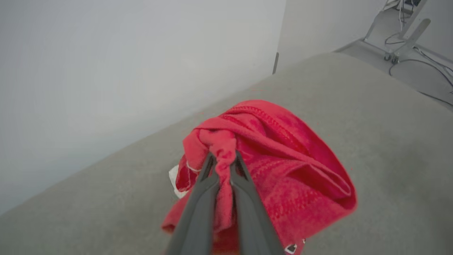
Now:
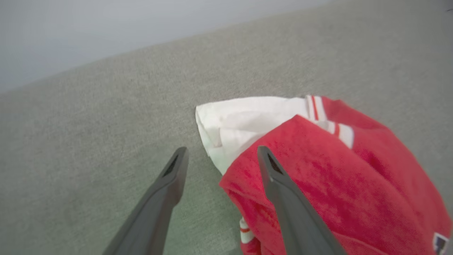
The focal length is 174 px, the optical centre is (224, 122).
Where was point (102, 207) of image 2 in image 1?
[133, 230]
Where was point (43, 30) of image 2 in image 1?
[91, 129]
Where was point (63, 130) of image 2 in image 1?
[110, 189]
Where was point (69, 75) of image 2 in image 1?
[111, 157]
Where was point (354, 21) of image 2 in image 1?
[287, 87]
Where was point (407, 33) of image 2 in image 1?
[331, 85]
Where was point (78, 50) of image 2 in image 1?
[111, 136]
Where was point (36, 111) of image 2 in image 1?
[93, 180]
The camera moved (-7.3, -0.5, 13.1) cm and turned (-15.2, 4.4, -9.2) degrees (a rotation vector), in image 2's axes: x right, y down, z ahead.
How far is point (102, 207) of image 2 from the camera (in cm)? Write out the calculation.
In image 1: (133, 230)
Lens distortion: small
With the camera's turn undone = (133, 230) rotated by (15.2, -4.4, 9.2) degrees = (114, 162)
Disparity in y = 162 − 207 = -45 px
Pixels from centre = 162 − 122 = 40 px
Depth = (focal length × move down − pixels from centre × move ahead) / disparity = (174 × (-0.5) − 40 × 13.1) / (-45) = (-87 − 524) / (-45) = -611 / (-45) = 13.6 cm
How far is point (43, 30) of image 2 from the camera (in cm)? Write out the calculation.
In image 1: (91, 129)
Lens distortion: too large to triangulate
Depth ≈ 24.4 cm
